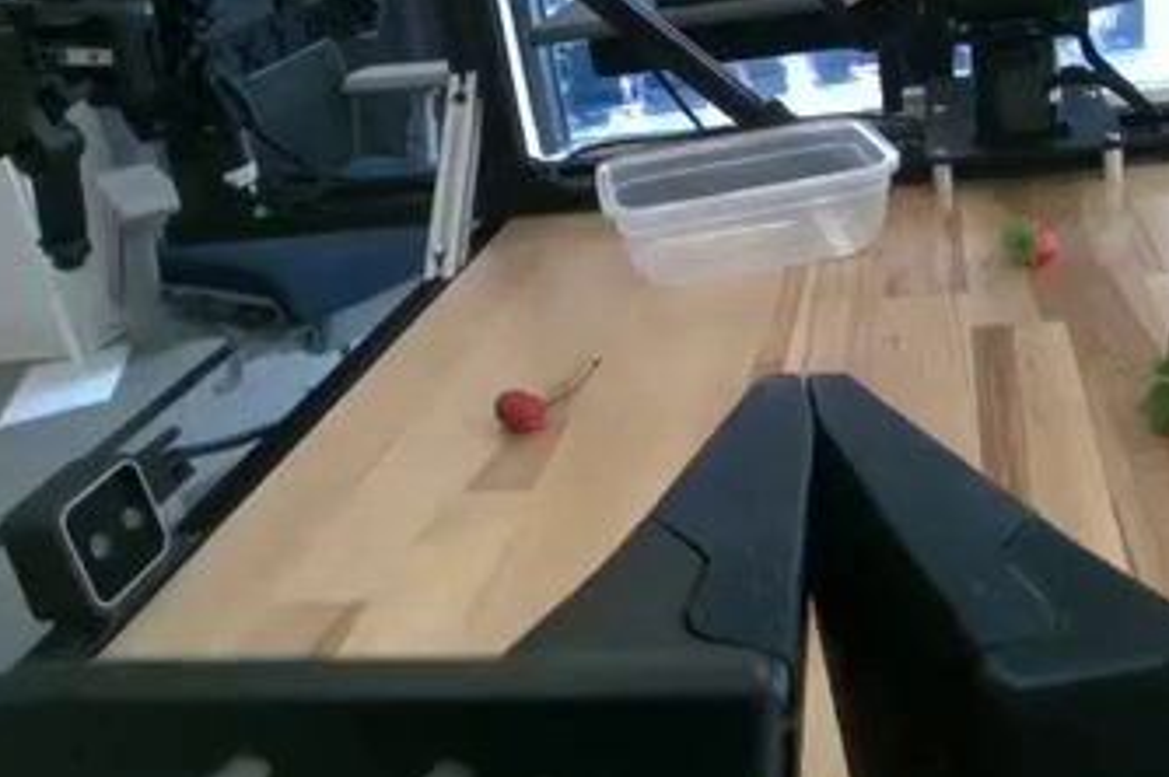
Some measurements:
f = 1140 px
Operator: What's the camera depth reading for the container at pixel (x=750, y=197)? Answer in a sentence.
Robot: Seen from the camera, the container at pixel (x=750, y=197) lies at a depth of 24.9 inches.
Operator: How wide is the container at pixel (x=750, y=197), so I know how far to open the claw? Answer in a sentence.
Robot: The container at pixel (x=750, y=197) is approximately 6.1 inches in width.
